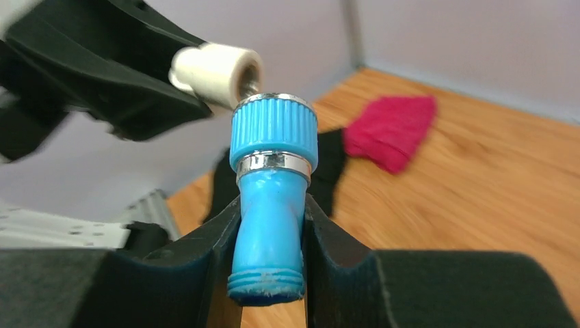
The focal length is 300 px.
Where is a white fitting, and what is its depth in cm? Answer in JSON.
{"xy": [216, 73], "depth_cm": 16.1}
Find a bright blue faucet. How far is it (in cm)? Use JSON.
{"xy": [274, 123], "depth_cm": 11.2}
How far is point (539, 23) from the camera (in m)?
0.52
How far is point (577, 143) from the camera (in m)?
0.51
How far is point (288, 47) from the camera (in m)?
0.81
